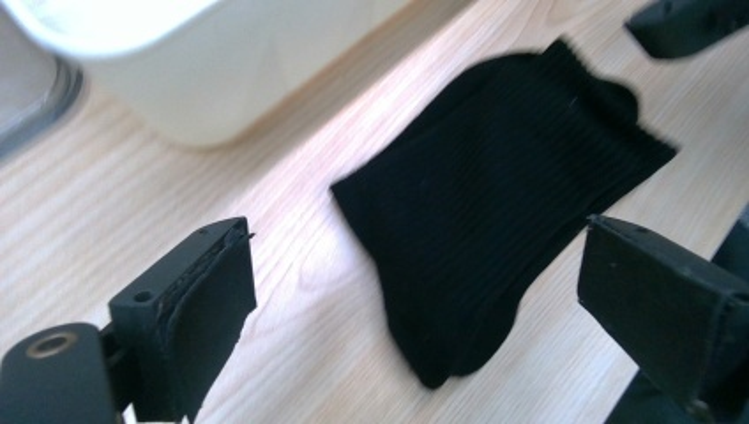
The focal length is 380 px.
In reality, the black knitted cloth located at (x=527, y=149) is 9.2 centimeters wide.
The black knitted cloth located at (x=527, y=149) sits 18.6 centimeters from the camera.
